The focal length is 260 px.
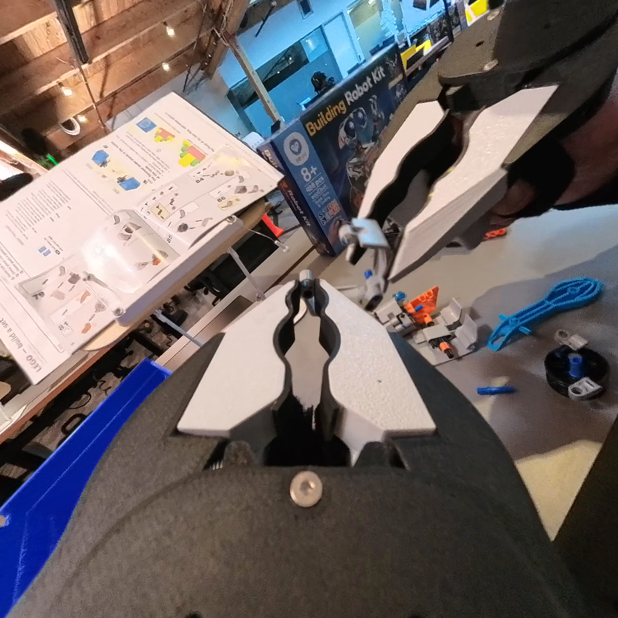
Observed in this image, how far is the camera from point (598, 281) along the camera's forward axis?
0.694ft

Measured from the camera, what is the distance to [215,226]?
14.39 inches

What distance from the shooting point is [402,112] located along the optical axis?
0.158 meters

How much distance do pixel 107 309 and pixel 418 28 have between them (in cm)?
344.7

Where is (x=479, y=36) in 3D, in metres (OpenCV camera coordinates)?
(0.092, -0.148, 0.141)

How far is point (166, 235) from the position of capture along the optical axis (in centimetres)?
37.1

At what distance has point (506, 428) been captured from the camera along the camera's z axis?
18.5 cm

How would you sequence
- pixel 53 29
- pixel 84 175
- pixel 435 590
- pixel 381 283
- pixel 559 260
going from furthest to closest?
1. pixel 53 29
2. pixel 84 175
3. pixel 559 260
4. pixel 381 283
5. pixel 435 590

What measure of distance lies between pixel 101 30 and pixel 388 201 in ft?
20.892

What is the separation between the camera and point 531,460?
0.550ft

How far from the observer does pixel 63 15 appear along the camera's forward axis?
2764mm

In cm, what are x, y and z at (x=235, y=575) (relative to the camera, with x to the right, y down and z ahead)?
(-1.1, 4.1, 4.0)

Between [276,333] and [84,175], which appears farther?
[84,175]

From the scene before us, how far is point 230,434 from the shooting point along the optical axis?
6.3 centimetres

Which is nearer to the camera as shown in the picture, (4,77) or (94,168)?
(94,168)

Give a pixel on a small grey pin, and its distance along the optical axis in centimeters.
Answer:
(306,279), 14.0 centimeters

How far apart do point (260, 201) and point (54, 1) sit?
436.8cm

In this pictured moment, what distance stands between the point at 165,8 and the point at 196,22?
1.161 meters
